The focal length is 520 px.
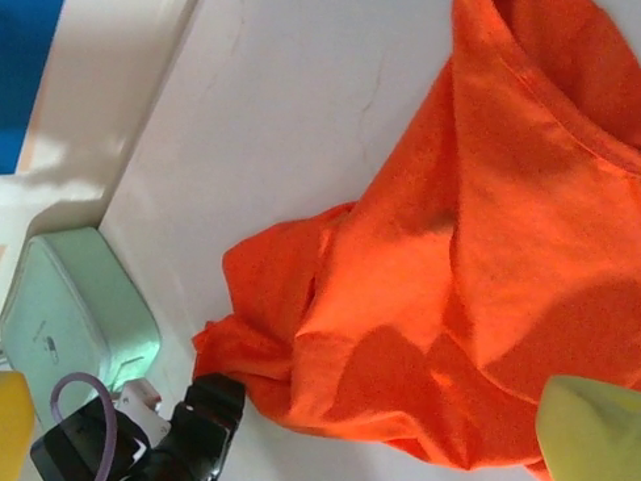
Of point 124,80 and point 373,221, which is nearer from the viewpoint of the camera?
point 373,221

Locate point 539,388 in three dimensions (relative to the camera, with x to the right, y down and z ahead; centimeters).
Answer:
(15.7, 10.6, 38.9)

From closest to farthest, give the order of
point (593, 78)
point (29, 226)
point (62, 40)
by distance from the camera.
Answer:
1. point (593, 78)
2. point (62, 40)
3. point (29, 226)

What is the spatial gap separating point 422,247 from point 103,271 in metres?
0.461

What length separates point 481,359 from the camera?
15.96 inches

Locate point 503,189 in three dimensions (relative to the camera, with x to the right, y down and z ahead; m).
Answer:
(0.122, -0.034, 0.354)

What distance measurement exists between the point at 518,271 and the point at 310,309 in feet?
0.553

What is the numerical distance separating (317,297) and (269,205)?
129 mm

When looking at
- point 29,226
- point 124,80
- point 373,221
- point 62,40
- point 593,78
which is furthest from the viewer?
point 29,226

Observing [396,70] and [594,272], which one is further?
[396,70]

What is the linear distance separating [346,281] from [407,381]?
103 mm

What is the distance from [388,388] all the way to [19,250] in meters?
0.541

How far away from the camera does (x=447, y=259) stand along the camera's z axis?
397mm

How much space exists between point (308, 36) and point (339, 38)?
0.035 metres

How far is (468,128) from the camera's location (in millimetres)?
357

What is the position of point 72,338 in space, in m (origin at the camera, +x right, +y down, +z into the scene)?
(-0.316, 0.125, 0.640)

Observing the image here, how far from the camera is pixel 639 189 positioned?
32.3 centimetres

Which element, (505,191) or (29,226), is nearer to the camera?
(505,191)

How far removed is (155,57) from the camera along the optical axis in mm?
585

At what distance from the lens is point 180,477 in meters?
0.444

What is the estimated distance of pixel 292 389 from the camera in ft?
1.511

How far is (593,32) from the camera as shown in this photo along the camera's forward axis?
1.083 ft

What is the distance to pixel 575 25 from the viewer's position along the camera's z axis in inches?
13.15
